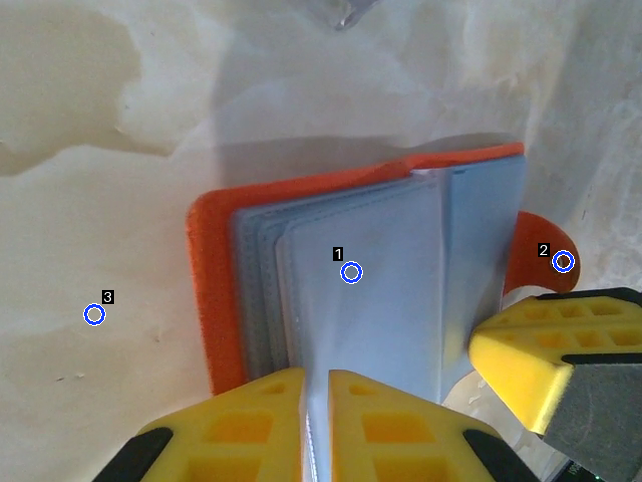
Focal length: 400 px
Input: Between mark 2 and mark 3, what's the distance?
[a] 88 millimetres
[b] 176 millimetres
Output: [b]
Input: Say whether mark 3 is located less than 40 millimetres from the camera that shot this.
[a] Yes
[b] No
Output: [b]
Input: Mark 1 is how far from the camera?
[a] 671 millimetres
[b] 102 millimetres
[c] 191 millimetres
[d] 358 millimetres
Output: [b]
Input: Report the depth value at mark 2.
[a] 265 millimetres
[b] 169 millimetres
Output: [b]
